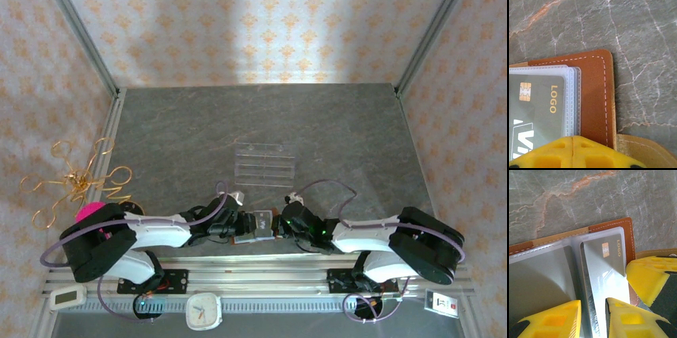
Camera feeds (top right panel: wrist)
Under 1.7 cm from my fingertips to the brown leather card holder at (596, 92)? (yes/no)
no
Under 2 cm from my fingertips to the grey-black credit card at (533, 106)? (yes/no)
no
